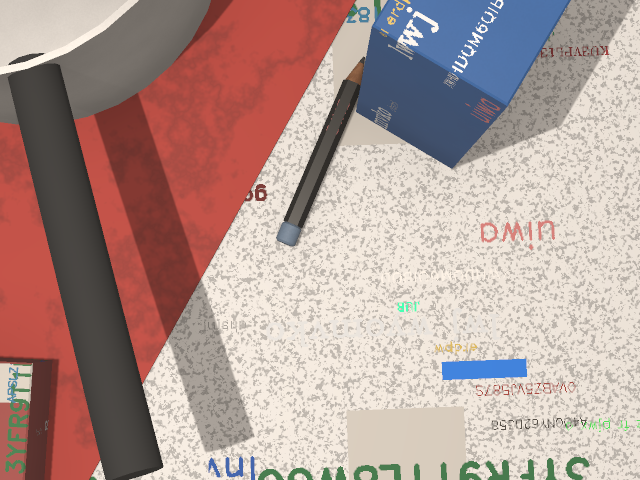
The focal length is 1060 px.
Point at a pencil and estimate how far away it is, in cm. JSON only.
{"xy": [321, 157], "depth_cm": 53.0}
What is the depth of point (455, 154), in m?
0.503
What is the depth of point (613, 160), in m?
0.540
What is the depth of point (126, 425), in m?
0.387
